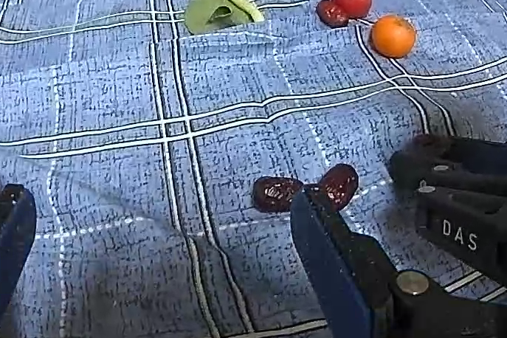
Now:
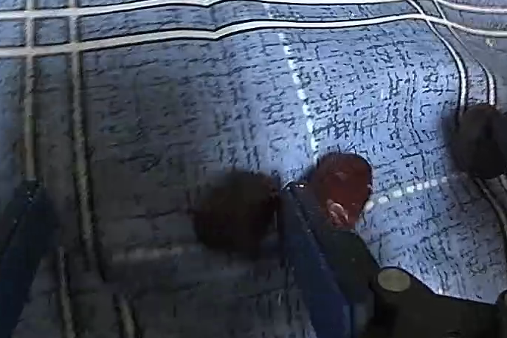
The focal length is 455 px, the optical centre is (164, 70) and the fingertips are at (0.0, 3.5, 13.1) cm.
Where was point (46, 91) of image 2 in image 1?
[177, 158]
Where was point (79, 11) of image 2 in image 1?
[190, 117]
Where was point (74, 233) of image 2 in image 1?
[199, 221]
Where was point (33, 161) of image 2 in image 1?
[174, 191]
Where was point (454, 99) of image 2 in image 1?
[419, 129]
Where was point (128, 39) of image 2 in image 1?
[219, 127]
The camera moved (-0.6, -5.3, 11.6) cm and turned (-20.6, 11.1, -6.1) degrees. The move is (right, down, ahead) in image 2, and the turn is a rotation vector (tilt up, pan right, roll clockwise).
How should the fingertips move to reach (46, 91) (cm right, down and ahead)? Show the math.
Match in image 1: (177, 158)
Lens distortion: small
Corrected for the turn = (177, 158) rotated by (20.6, -11.1, 6.1) degrees = (87, -11)
Shift in y = -11 - 91 = -102 px
Pixels from centre = -11 - 70 = -81 px
Depth = (focal length * move down - pixels from centre * move ahead) / shift = (455 * (-5.3) - (-81) * 11.6) / (-102) = (-2411.5 - (-939.6)) / (-102) = -1471.9 / (-102) = 14.4 cm
Right of the camera = (x - centre x) * depth / focal length = (46 - 164) * 14.4 / 455 = -3.7 cm
Down from the camera = (y - centre y) * depth / focal length = (91 - 70) * 14.4 / 455 = 0.7 cm
Offset = (right, down, depth) - fingertips = (-3.7, 0.7, 14.4) - (0.0, 3.5, 13.1) = (-3.7, -2.8, 1.3) cm
Between the fingers? no
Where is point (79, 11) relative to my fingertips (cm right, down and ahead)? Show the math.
Match in image 1: (190, 117)
Lens distortion: small
Corrected for the turn = (190, 117) rotated by (20.6, -11.1, 6.1) degrees = (104, -52)
Shift in y = -52 - 11 = -63 px
Pixels from centre = -52 - 70 = -122 px
Depth = (focal length * move down - pixels from centre * move ahead) / shift = (455 * (-5.3) - (-122) * 11.6) / (-63) = (-2411.5 - (-1415.2)) / (-63) = -996.3 / (-63) = 15.8 cm
Right of the camera = (x - centre x) * depth / focal length = (79 - 164) * 15.8 / 455 = -3.0 cm
Down from the camera = (y - centre y) * depth / focal length = (11 - 70) * 15.8 / 455 = -2.0 cm
Offset = (right, down, depth) - fingertips = (-3.0, -2.0, 15.8) - (0.0, 3.5, 13.1) = (-3.0, -5.5, 2.7) cm
Between the fingers? no
